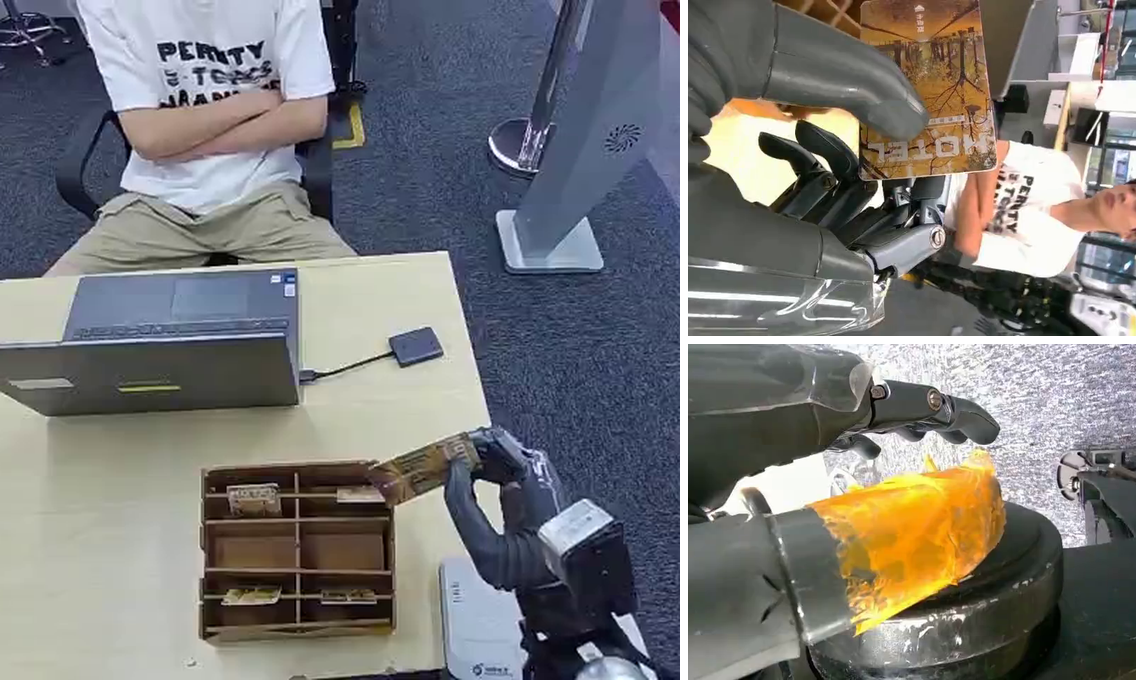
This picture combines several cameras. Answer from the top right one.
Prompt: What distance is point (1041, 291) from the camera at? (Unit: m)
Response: I'd estimate 1.879 meters.

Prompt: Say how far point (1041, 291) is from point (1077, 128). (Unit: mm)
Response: Best guess: 1725 millimeters.

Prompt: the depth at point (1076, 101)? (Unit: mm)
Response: Maybe 3042 millimeters.

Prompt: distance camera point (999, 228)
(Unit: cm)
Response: 106.2 centimeters.

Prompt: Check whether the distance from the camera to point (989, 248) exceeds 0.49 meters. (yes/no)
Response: yes

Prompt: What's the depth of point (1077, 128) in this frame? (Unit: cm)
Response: It's about 288.1 centimeters away.

